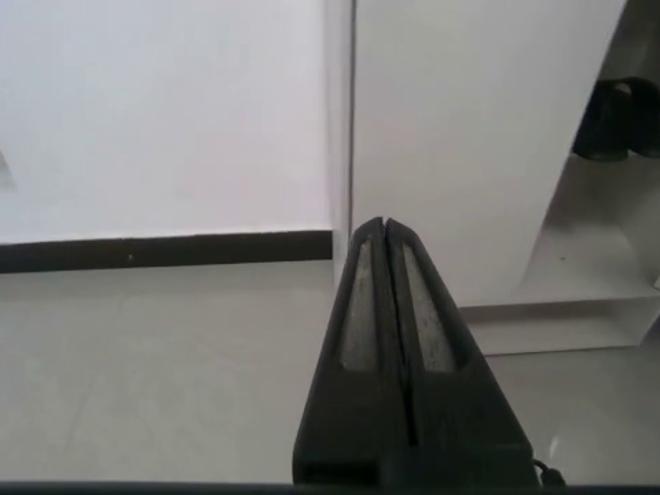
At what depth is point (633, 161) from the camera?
0.665m

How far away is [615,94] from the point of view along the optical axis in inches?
22.18

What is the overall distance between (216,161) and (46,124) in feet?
0.810

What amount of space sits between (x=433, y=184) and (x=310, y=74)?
0.283 m

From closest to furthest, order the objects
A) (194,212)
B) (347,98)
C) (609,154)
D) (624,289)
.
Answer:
(347,98)
(609,154)
(624,289)
(194,212)

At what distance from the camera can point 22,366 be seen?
69.8 cm

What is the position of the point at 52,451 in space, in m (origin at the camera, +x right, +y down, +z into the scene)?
(-0.373, 0.275, 0.607)

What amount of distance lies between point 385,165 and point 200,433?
44.7cm

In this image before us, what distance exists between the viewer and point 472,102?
16.66 inches

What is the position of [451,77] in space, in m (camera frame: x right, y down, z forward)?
(0.111, -0.156, 0.407)

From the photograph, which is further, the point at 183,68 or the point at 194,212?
the point at 194,212

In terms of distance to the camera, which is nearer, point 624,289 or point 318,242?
point 624,289

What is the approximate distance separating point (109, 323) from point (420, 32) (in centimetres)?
65.5

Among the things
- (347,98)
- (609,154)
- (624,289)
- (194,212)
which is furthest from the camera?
(194,212)

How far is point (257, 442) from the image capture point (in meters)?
0.614

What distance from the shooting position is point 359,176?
46.7 cm

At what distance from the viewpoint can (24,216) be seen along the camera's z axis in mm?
764

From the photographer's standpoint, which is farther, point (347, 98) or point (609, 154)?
point (609, 154)

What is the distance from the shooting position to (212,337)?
2.402ft

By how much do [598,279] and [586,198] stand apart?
0.613 ft

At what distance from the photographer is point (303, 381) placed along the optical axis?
68.1 cm

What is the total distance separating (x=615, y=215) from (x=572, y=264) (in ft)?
0.455

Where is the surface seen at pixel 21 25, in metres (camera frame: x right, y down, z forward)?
(-0.400, -0.288, 0.593)
